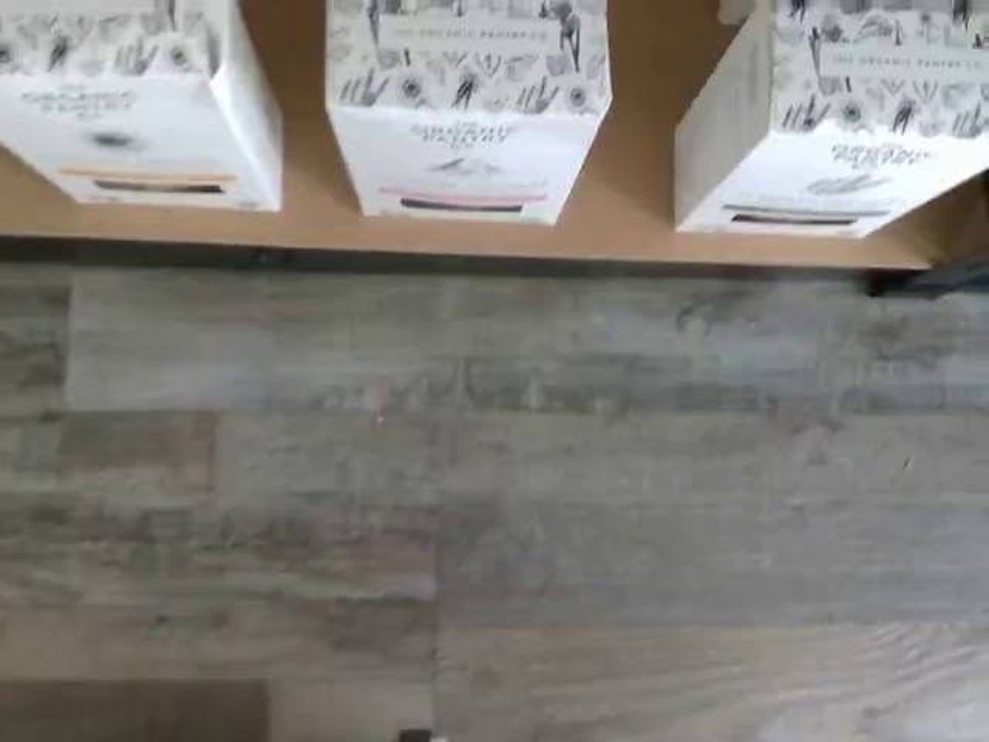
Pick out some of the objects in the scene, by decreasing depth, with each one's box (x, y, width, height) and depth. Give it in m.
white patterned box: [0, 0, 283, 210], 0.412 m
white patterned box: [675, 0, 314, 237], 0.405 m
white patterned box: [326, 0, 286, 224], 0.400 m

